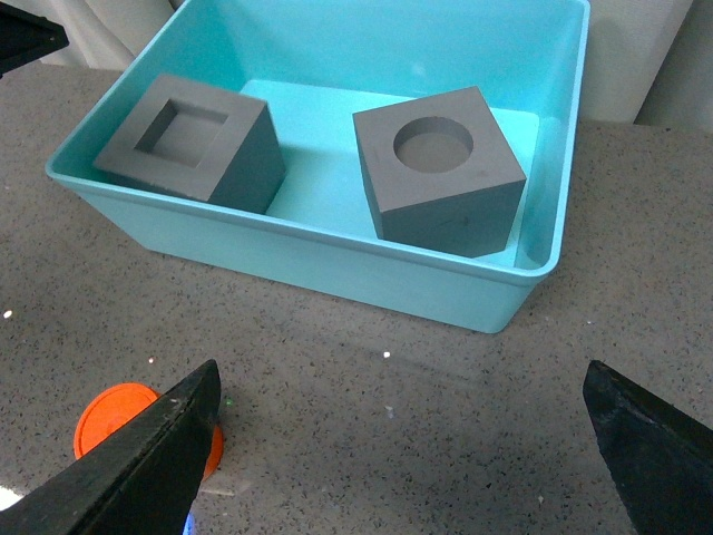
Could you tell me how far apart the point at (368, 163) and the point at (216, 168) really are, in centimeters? That's roughly 10.2 cm.
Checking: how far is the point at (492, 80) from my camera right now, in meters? About 0.383 m from the camera.
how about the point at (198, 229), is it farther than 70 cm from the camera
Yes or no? No
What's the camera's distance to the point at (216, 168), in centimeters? Depth: 29.7 cm.
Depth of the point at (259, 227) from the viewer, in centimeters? The camera is 25.7 cm from the point at (259, 227).
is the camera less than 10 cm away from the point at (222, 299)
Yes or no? No
